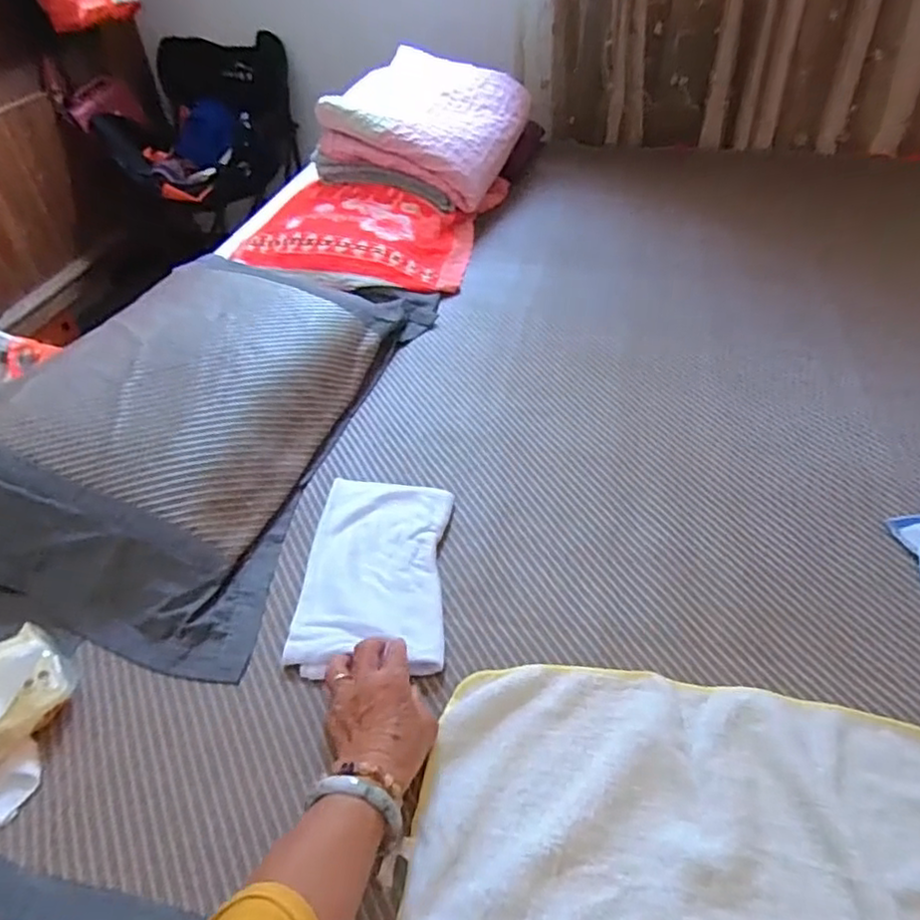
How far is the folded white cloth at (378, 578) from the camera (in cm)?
70.3
